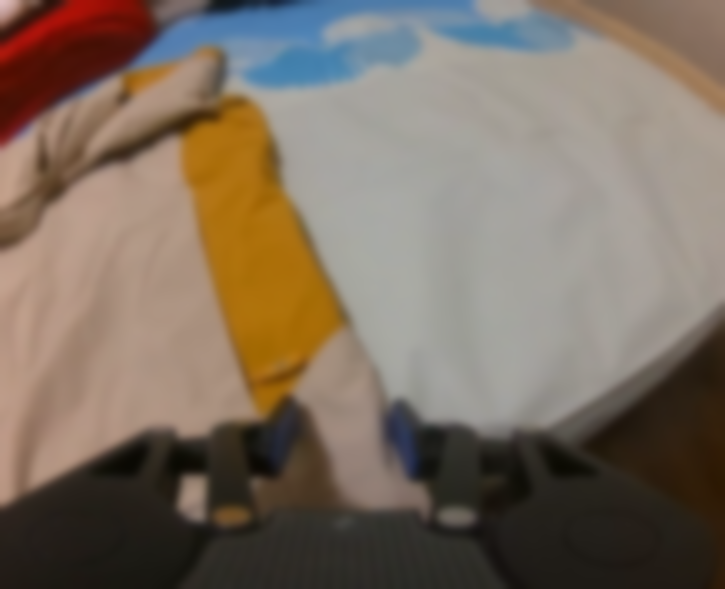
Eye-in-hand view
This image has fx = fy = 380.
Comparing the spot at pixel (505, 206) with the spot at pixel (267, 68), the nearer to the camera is the spot at pixel (505, 206).
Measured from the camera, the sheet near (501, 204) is 239 mm away.
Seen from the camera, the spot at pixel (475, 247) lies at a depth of 219 mm.
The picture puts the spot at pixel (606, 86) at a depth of 353 mm.
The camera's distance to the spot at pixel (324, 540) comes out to 49 mm.
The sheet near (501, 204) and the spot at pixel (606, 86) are 317 mm apart.
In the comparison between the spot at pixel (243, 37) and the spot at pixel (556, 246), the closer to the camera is the spot at pixel (556, 246).
